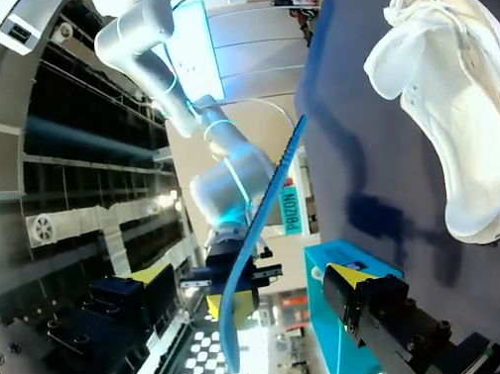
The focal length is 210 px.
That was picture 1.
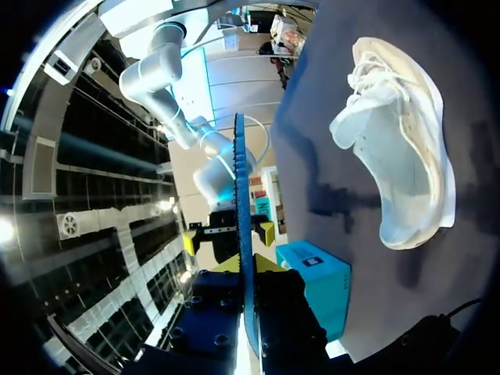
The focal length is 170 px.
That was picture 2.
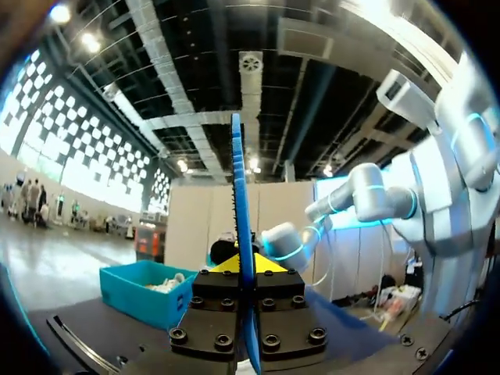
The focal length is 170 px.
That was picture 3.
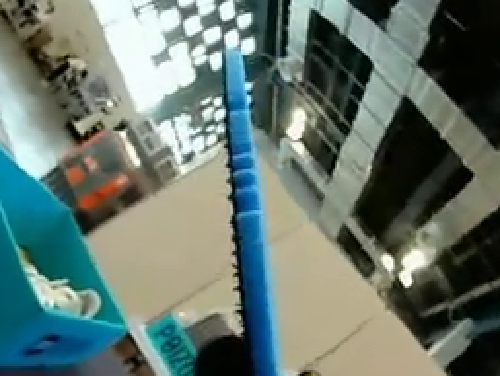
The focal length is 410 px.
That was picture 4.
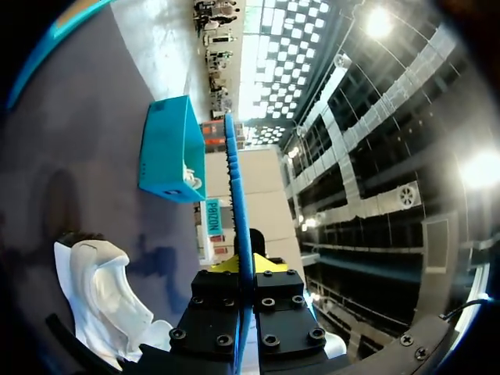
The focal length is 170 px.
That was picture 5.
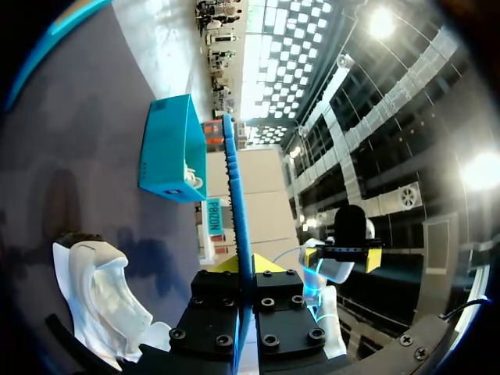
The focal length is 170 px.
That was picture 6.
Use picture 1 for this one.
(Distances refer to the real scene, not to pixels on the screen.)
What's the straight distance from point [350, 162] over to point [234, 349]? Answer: About 0.50 m
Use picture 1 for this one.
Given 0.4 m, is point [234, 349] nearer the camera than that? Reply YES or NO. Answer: YES
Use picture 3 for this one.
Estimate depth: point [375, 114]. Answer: About 4.55 m
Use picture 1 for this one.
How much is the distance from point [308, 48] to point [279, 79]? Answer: About 0.70 m
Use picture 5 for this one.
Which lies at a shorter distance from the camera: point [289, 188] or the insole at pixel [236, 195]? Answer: The insole at pixel [236, 195]
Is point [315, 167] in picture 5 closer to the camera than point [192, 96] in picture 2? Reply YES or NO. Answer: NO
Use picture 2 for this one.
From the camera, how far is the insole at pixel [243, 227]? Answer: About 0.09 m
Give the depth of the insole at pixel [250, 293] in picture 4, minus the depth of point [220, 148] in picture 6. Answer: -4.14 m
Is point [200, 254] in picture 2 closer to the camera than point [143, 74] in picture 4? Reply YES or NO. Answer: YES
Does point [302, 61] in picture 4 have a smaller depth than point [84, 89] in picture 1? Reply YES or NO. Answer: NO
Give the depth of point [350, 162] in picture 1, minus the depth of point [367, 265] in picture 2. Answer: 0.23 m
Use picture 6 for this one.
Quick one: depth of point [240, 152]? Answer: About 2.86 m
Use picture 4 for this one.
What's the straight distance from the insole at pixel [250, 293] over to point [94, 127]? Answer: About 8.15 m
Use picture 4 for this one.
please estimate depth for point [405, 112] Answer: About 6.73 m
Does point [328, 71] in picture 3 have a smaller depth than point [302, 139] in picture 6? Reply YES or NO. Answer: YES
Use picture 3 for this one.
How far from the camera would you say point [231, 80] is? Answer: About 4.89 m
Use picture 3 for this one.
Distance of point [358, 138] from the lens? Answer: About 5.90 m
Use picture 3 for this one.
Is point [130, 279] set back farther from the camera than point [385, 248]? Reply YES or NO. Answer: NO
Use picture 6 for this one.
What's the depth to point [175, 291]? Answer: About 0.50 m
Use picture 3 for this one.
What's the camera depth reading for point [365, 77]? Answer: About 3.72 m
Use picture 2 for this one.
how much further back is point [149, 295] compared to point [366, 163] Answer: About 4.60 m
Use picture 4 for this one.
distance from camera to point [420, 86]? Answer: About 6.02 m
